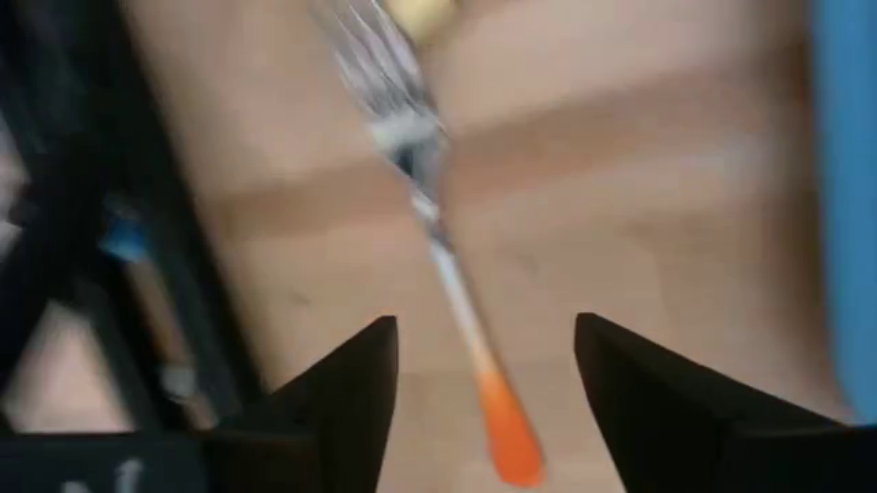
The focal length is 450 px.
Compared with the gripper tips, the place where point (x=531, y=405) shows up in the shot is lower.
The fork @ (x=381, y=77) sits 4.5 inches from the gripper's fingertips.
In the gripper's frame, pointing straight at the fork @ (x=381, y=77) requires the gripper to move up.
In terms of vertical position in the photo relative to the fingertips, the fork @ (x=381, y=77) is further up.
